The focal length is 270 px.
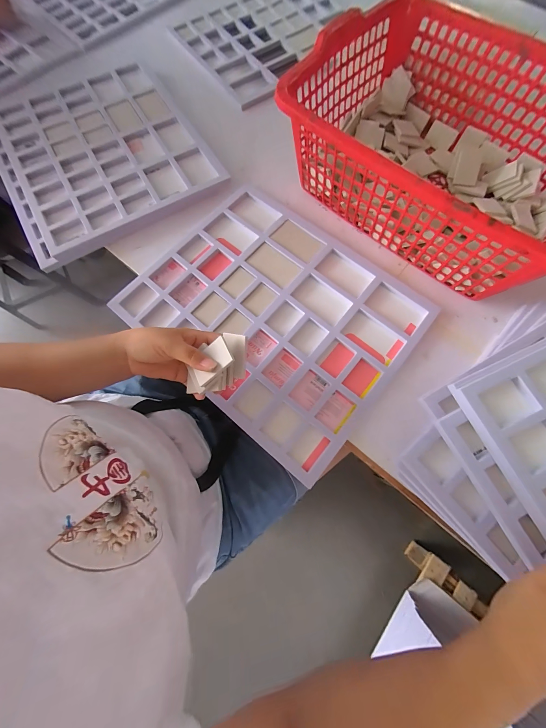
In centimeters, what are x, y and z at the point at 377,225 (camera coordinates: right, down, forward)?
(17.4, -23.2, 42.4)

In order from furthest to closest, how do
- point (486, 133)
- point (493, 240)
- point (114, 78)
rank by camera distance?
point (114, 78) → point (486, 133) → point (493, 240)

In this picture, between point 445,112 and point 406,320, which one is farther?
point 445,112

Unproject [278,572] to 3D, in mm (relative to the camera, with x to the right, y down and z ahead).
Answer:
(25, 861, 1186)

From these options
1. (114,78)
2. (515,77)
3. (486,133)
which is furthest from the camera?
(114,78)

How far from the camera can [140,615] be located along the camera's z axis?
0.617 feet

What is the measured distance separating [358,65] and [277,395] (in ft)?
1.921

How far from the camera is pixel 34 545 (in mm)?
172

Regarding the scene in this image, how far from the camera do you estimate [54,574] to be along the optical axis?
170mm

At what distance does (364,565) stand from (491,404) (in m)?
1.125

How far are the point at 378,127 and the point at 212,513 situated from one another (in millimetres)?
736

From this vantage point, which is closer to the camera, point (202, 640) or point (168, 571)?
point (168, 571)

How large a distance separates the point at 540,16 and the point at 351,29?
2.569ft

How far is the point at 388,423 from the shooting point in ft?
1.265

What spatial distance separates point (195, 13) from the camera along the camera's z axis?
69.0 cm

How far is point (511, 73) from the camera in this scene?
0.399 meters

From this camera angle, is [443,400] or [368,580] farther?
[368,580]

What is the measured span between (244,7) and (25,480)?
1306mm

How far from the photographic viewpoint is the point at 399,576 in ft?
3.441

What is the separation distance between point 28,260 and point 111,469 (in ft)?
4.087

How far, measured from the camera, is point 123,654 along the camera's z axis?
171 mm

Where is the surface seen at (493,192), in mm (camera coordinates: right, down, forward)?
(418, -327, 477)

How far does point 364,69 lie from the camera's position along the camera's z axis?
44.5 centimetres
